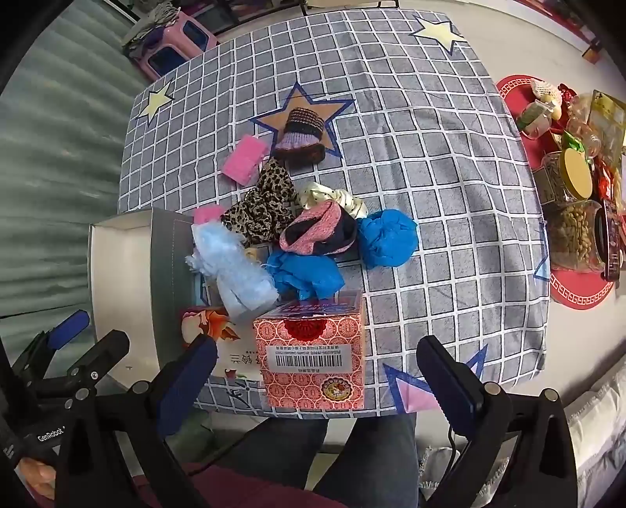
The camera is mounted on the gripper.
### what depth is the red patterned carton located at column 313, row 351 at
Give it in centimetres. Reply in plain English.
It's about 16.0 cm away.

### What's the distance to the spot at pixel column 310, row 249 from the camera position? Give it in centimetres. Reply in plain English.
24.3 cm or so.

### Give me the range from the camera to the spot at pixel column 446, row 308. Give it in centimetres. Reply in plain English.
27.6 cm, roughly.

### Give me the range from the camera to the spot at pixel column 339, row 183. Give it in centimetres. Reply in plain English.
30.0 cm, roughly.

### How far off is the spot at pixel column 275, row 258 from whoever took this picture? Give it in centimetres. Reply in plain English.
I'd estimate 26.2 cm.

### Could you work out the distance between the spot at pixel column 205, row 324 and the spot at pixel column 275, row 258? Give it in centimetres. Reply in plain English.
Roughly 12.4 cm.

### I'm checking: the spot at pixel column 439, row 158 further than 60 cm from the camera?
No

